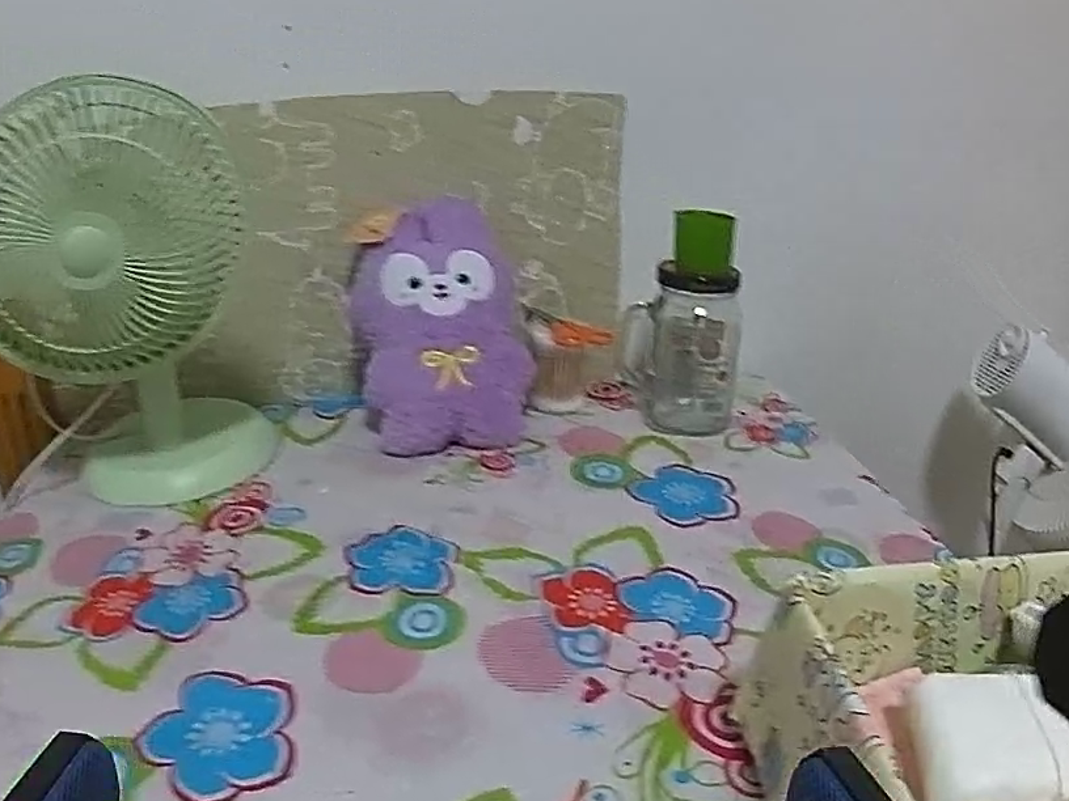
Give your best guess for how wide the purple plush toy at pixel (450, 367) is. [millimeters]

Around 128 mm across.

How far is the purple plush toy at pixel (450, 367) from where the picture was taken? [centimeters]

Roughly 63.4 cm.

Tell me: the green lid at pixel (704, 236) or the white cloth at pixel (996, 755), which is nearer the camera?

The nearer one is the white cloth.

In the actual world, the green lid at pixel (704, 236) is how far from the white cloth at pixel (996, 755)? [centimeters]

I get 47.5 cm.

